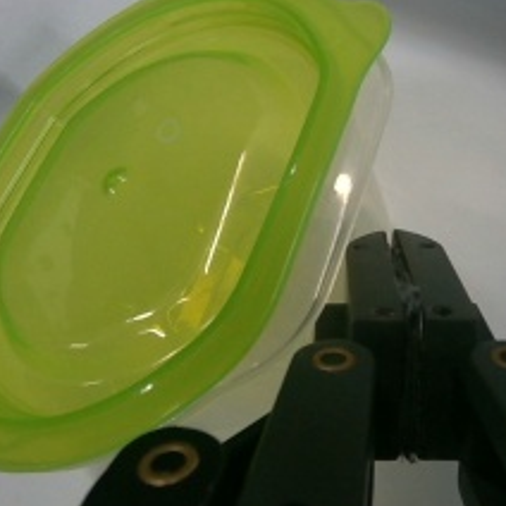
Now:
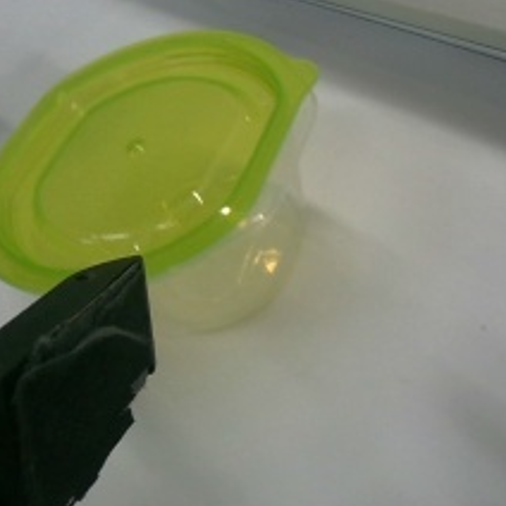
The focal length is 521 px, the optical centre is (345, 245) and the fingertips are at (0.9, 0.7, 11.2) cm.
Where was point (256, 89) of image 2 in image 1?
[291, 59]
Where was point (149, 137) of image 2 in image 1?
[137, 161]
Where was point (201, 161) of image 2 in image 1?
[210, 191]
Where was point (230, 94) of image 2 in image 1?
[252, 73]
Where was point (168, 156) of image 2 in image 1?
[161, 189]
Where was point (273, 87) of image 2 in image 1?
[313, 52]
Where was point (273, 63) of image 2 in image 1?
[312, 13]
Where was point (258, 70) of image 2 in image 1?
[293, 27]
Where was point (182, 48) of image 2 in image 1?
[188, 8]
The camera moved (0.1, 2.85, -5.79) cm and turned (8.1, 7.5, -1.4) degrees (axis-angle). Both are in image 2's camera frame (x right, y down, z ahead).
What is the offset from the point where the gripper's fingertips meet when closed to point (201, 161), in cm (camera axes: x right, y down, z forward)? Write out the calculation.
In image 1: (210, 191)
Lens distortion: small
Without the rotation = (210, 191) rotated by (-8.1, -7.5, 1.4) degrees = (136, 260)
Shift in y = 260 - 161 = 99 px
Pixels from centre = 260 - 245 = 15 px
Depth = (focal length * move down - pixels from centre * move ahead) / shift = (521 * 2.85 - 15 * (-5.79)) / 99 = (1484.85 - (-86.85)) / 99 = 1571.7 / 99 = 15.9 cm
Right of the camera = (x - centre x) * depth / focal length = (201 - 345) * 15.9 / 521 = -4.4 cm
Down from the camera = (y - centre y) * depth / focal length = (161 - 245) * 15.9 / 521 = -2.6 cm
Offset = (right, down, depth) - fingertips = (-4.4, -2.6, 15.9) - (0.9, 0.7, 11.2) = (-5.3, -3.3, 4.7) cm
Between the fingers? no
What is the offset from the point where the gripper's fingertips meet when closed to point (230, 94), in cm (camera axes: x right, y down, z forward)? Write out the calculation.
In image 1: (252, 73)
Lens distortion: small
Without the rotation = (252, 73) rotated by (-8.1, -7.5, 1.4) degrees = (188, 145)
Shift in y = 145 - 94 = 51 px
Pixels from centre = 145 - 245 = -100 px
Depth = (focal length * move down - pixels from centre * move ahead) / shift = (521 * 2.85 - (-100) * (-5.79)) / 51 = (1484.85 - 579) / 51 = 905.85 / 51 = 17.8 cm
Right of the camera = (x - centre x) * depth / focal length = (230 - 345) * 17.8 / 521 = -3.9 cm
Down from the camera = (y - centre y) * depth / focal length = (94 - 245) * 17.8 / 521 = -5.2 cm
Offset = (right, down, depth) - fingertips = (-3.9, -5.2, 17.8) - (0.9, 0.7, 11.2) = (-4.8, -5.9, 6.6) cm
Between the fingers? no
